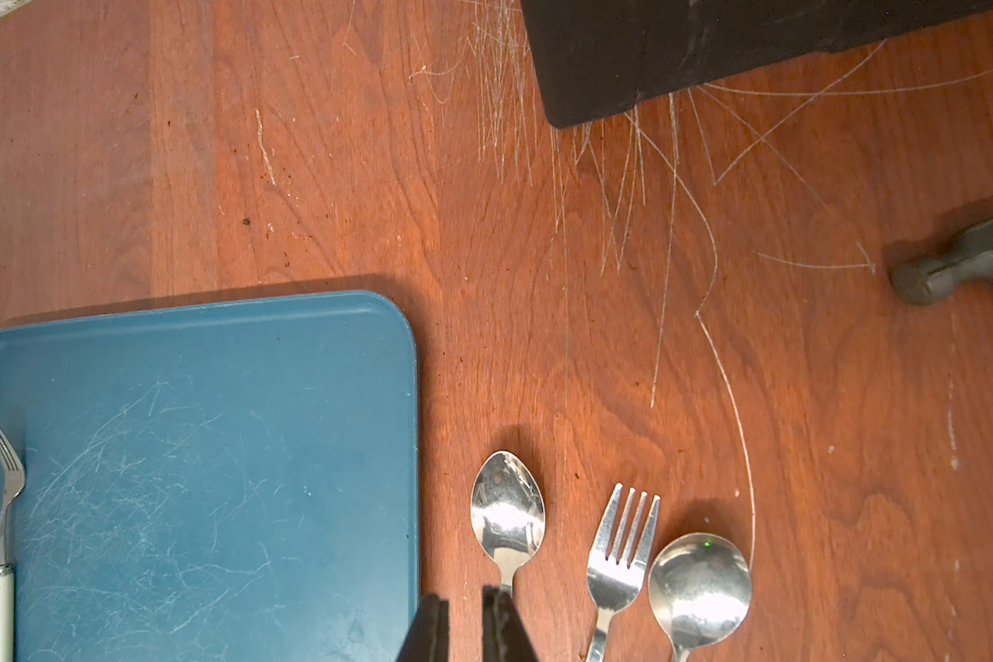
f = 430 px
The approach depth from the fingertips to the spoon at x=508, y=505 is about 8.7 cm.
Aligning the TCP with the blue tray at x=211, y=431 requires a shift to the left.
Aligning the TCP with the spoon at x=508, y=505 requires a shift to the right.
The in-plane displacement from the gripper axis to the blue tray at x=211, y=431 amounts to 16.0 cm to the left and 5.5 cm down.
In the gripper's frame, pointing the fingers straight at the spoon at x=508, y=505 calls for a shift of 1.5 cm to the right and 4.7 cm down.
